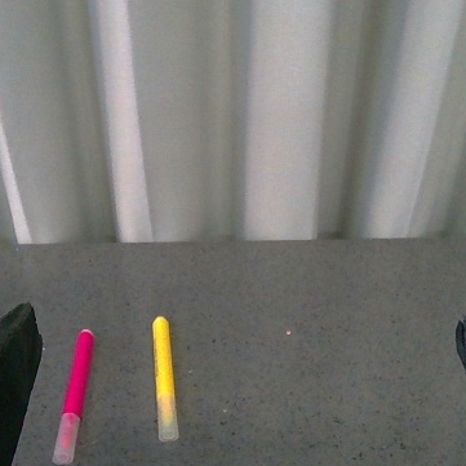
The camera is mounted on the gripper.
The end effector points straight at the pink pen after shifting 112 mm to the left and 282 mm down.
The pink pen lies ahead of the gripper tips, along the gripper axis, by 221 mm.
